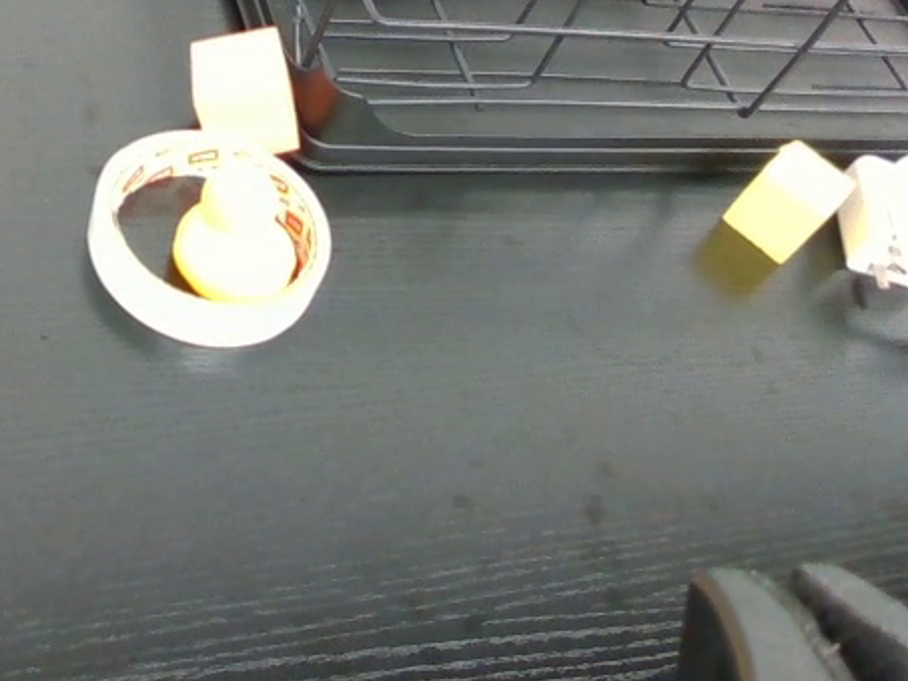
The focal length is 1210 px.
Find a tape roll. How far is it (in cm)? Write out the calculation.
Location: (187, 317)
Endpoints: (93, 202), (321, 278)
Apparent size = √((321 - 93)² + (278 - 202)²) = 240 px
True size ≈ 9.2 cm
Depth = focal length × true size / apparent size = 1210 × 9.2 / 240 = 46.4 cm
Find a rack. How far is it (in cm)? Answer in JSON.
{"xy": [770, 7], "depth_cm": 67.8}
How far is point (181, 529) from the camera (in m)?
0.408
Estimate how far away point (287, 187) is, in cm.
49.5
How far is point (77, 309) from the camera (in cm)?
44.9
